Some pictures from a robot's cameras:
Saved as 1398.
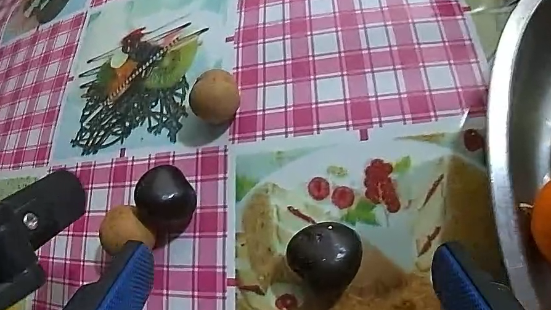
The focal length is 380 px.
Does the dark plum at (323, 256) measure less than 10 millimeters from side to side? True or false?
false
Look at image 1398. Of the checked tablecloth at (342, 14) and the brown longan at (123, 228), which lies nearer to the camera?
the brown longan
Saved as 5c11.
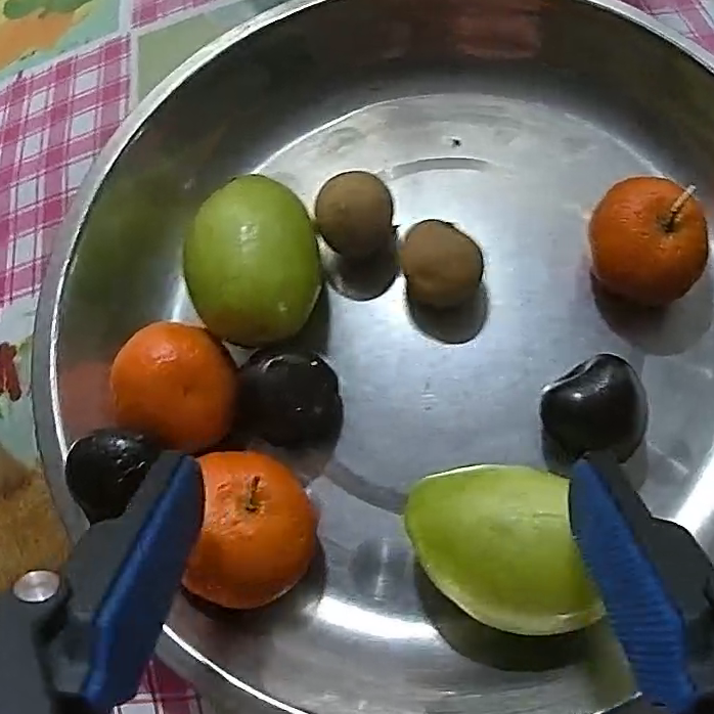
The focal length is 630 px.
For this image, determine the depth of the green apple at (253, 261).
155 millimeters
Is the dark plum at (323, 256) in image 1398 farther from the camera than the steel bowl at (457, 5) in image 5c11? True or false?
false
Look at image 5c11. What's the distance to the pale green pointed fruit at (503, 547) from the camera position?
123 millimeters
